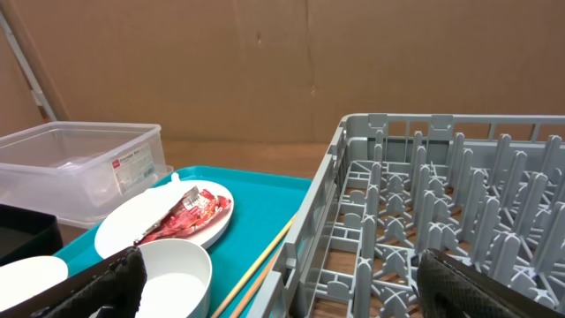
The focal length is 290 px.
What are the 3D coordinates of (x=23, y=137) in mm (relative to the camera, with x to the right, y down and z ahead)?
(-517, -41, 571)

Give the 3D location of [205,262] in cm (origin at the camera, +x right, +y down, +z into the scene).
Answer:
(-7.6, 10.7, 29.1)

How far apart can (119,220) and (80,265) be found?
7.3 cm

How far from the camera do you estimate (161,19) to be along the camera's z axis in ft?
2.03

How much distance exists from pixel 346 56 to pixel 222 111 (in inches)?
11.98

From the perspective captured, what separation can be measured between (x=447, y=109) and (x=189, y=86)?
0.55 meters

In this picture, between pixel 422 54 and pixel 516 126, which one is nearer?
pixel 516 126

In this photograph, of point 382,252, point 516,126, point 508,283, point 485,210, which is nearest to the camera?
point 508,283

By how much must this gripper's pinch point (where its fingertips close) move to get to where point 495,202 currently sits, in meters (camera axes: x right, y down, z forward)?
(0.192, 0.005, 0.157)

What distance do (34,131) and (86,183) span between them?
0.32 metres

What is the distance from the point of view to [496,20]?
0.45 m

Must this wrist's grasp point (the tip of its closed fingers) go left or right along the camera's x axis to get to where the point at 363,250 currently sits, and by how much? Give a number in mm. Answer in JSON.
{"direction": "right", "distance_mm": 77}

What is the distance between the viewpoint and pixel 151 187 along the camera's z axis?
49.3 centimetres

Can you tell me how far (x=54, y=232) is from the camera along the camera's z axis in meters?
0.38

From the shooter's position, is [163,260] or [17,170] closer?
[163,260]

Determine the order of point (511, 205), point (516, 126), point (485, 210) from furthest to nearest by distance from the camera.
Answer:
point (516, 126), point (511, 205), point (485, 210)

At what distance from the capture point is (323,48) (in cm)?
54.4

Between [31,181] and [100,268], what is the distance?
0.47m

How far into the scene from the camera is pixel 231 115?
0.67 m

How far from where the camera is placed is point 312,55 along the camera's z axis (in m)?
0.56

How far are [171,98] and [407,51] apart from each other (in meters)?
0.53

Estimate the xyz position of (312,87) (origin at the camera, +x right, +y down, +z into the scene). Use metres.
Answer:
(0.067, -0.144, 0.583)

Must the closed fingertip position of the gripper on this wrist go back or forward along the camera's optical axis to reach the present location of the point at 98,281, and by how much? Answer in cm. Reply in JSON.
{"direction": "back", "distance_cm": 2.2}

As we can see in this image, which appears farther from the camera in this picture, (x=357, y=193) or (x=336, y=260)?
(x=357, y=193)

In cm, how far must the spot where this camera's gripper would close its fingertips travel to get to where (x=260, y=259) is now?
25.1

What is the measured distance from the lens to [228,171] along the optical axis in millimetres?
521

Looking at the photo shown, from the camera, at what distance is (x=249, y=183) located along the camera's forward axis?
0.50 m
